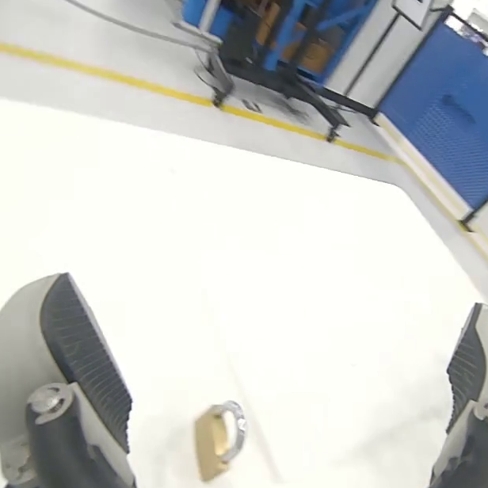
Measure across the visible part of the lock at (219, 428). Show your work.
True size ≈ 4.4 cm
Opposite edges: (218, 404), (223, 472)
Apparent size = √((223 − 218)² + (472 − 404)²) = 68 px
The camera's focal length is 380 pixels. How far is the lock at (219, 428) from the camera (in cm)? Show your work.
Depth = focal length × true size ÷ apparent size = 380 × 4.4 ÷ 68 = 24.6 cm
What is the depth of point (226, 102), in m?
2.287
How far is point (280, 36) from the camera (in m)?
2.661
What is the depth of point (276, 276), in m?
0.438
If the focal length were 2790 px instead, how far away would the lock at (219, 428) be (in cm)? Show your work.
Depth = focal length × true size ÷ apparent size = 2790 × 4.4 ÷ 68 = 180.5 cm
